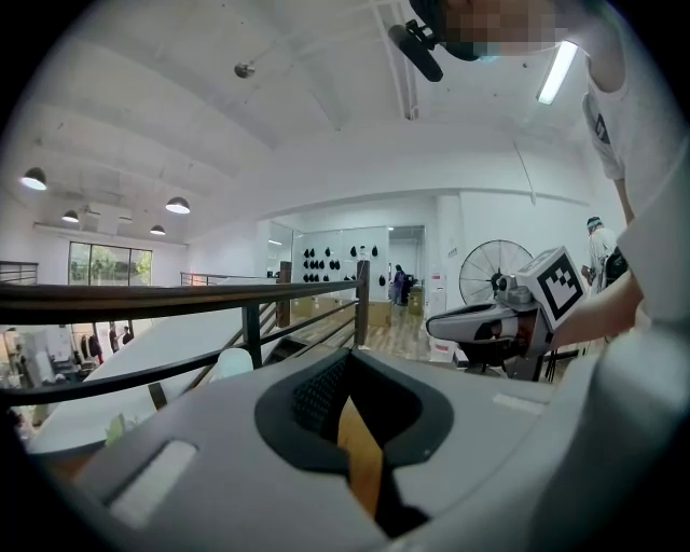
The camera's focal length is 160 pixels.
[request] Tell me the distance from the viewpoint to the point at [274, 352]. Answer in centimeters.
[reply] about 222.1 centimeters
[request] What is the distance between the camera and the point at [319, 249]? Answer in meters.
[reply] about 4.539 meters
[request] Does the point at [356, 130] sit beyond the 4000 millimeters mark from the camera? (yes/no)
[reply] no
